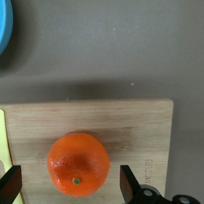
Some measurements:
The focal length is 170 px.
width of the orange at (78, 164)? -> About 0.072 metres across.
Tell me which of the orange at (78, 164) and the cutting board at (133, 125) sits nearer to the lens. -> The orange is nearer the lens.
